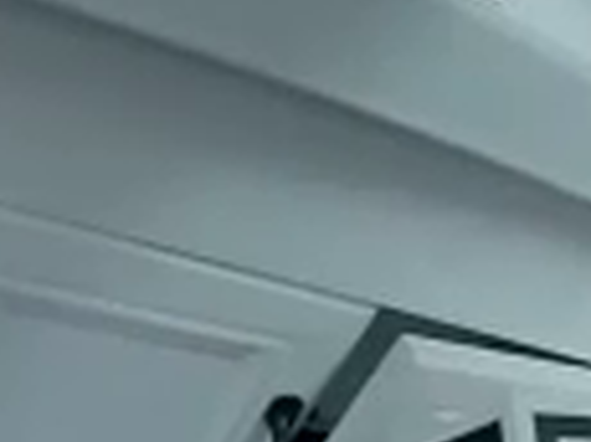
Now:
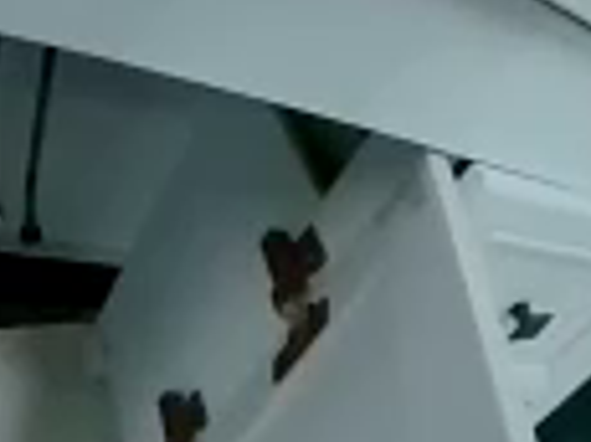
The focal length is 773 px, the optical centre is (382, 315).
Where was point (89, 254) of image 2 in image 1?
hidden
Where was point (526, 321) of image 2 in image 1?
out of view
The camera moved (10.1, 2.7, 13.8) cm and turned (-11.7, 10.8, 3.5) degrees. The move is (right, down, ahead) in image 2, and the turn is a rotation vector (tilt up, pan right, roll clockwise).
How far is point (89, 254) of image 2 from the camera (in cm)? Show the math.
In image 1: hidden, so can't triangulate
Depth by eye ~ 85.8 cm
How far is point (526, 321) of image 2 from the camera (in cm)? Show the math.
In image 1: out of view, so can't triangulate
Depth by eye ~ 55.1 cm
